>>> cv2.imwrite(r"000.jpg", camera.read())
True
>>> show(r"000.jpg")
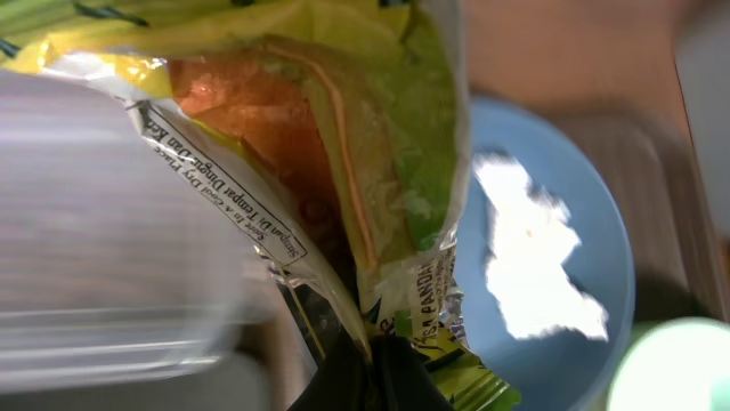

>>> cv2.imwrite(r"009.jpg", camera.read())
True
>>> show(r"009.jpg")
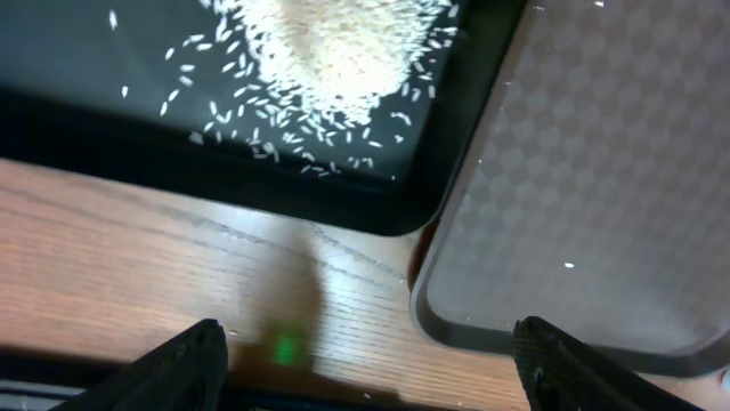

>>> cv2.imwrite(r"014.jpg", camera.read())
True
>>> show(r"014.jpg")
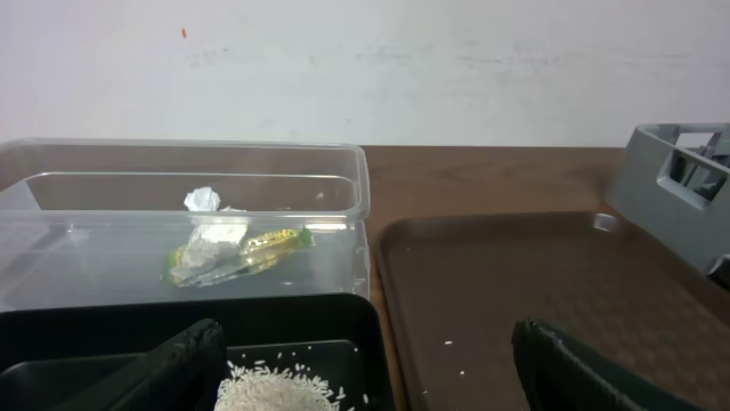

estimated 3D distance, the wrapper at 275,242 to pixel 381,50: 353 mm.
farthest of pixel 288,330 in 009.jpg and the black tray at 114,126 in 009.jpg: Pixel 288,330 in 009.jpg.
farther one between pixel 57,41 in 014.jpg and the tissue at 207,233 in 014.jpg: Pixel 57,41 in 014.jpg.
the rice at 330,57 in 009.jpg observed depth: 187 mm.
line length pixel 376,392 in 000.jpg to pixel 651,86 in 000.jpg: 347 mm.
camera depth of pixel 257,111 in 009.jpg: 196 mm.
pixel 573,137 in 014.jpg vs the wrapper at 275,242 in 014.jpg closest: The wrapper at 275,242 in 014.jpg.
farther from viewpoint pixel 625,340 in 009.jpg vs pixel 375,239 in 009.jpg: Pixel 625,340 in 009.jpg.
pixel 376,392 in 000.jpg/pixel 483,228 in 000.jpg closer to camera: Pixel 376,392 in 000.jpg.
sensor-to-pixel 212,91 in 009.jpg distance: 189 mm.
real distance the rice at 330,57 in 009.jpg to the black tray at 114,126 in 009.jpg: 118 mm.
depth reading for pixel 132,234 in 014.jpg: 272 mm.
